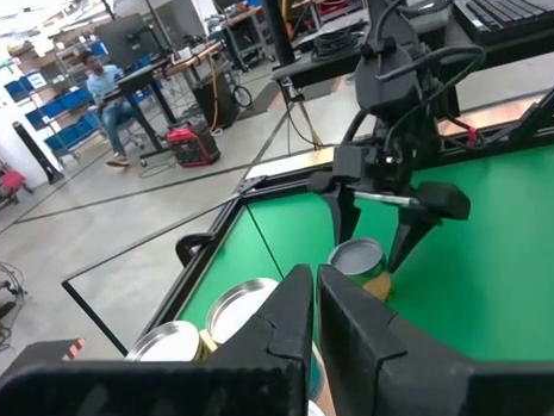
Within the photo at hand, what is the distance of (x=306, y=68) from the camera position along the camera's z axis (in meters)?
1.009

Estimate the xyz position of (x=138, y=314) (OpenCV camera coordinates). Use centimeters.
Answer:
(-78.1, 60.0, 217.2)

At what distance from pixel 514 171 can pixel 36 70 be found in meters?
6.111

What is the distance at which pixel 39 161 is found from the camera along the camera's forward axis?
522.1 centimetres

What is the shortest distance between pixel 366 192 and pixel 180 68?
157.63 inches

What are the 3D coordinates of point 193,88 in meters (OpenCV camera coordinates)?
(-0.965, -1.378, 4.490)

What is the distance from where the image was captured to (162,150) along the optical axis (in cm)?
443.6

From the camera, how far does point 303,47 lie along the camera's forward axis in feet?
3.568

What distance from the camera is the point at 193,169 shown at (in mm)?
3808

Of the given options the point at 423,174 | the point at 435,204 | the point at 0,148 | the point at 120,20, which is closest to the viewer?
the point at 435,204

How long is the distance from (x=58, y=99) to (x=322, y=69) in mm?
5472

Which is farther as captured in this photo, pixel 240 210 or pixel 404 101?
pixel 240 210

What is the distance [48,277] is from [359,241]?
3.255 metres

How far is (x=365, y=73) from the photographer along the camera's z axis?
0.389m

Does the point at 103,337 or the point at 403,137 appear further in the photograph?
the point at 103,337

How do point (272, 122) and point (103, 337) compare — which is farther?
point (272, 122)

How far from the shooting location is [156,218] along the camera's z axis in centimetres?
318.9

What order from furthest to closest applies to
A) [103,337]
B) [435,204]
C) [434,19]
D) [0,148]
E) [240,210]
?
[0,148] > [103,337] > [434,19] > [240,210] > [435,204]

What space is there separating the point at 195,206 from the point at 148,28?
213.7cm

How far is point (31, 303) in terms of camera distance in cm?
278.3

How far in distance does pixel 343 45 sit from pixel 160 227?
7.812 ft

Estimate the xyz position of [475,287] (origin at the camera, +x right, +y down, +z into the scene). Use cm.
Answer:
(21.2, 8.5, 40.8)

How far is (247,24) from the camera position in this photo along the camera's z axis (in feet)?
18.182
